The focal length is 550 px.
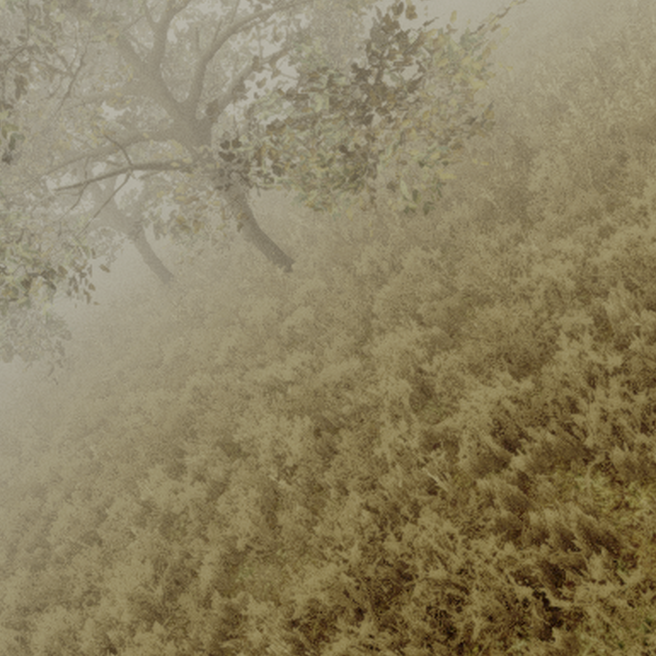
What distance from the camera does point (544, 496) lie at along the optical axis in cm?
428

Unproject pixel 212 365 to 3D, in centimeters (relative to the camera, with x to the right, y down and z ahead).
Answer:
(-200, 60, 932)

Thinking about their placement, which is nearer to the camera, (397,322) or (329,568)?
(329,568)

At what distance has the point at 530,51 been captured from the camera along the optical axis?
1186cm

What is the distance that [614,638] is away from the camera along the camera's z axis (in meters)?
3.42

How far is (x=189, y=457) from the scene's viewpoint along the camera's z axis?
778 centimetres

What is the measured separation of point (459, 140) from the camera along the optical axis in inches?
300

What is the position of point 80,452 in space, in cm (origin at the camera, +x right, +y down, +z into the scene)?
(-475, 234, 1045)

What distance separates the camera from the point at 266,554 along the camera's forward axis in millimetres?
5531

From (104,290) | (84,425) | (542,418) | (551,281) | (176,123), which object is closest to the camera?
(542,418)

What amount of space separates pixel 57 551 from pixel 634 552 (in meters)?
7.49

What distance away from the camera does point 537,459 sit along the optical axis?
442 centimetres

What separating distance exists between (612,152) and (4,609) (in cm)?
995

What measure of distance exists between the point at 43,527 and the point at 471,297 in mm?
7566

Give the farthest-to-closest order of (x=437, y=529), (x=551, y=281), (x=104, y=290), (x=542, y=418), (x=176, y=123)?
1. (x=104, y=290)
2. (x=176, y=123)
3. (x=551, y=281)
4. (x=542, y=418)
5. (x=437, y=529)

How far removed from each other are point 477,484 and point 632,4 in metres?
9.54

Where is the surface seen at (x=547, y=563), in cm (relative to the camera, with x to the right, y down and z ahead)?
(143, 152, 380)

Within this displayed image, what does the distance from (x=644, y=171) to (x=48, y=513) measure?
1015 centimetres

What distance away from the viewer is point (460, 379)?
5320 mm

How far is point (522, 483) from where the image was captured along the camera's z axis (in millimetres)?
4509

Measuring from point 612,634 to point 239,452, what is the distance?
4.97m

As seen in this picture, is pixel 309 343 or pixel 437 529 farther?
pixel 309 343

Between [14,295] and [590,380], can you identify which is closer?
[590,380]
